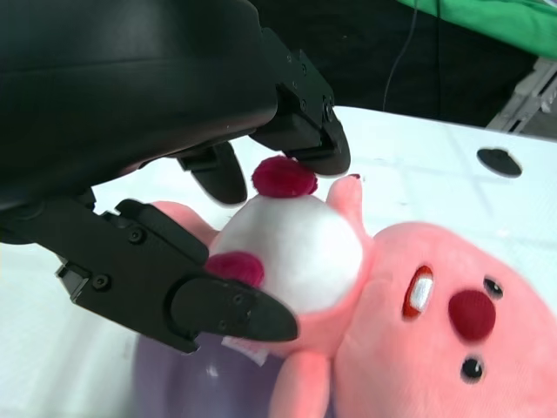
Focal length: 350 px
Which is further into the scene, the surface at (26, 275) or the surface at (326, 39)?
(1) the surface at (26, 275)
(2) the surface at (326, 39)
2
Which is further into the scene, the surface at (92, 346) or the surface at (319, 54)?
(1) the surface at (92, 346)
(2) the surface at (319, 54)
2
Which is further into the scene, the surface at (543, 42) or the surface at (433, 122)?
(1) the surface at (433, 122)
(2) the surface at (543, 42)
2
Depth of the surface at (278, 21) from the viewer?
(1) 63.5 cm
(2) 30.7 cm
1
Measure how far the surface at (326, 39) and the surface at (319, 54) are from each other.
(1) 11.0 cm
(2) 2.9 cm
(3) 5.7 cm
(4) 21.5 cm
2
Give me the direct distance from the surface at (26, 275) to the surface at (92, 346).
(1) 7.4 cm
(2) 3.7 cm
1
